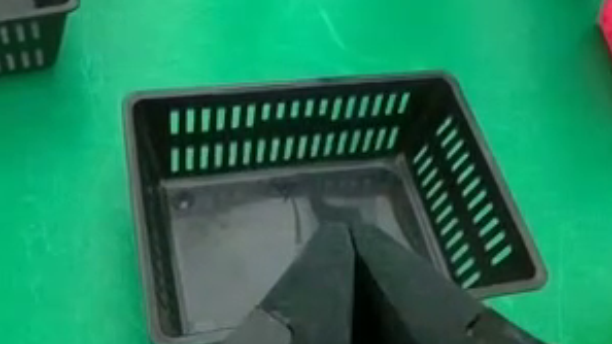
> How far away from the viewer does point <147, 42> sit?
About 35.5 cm from the camera.
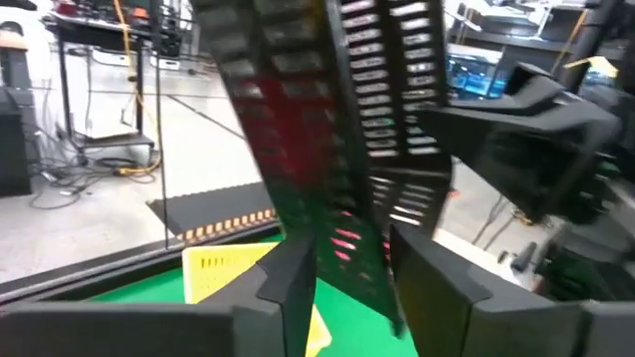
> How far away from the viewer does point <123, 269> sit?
About 36.3 cm from the camera.
